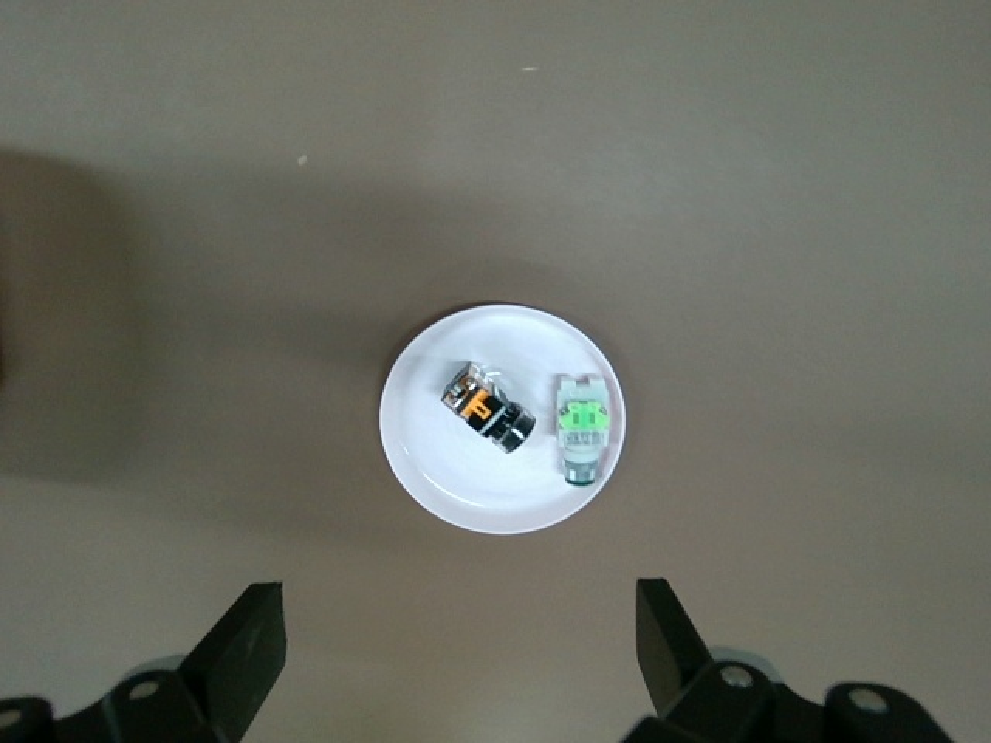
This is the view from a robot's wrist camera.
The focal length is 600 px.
- the white plate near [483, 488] less than 0.6 meters from the end effector fingertips
Reply YES or NO.
- YES
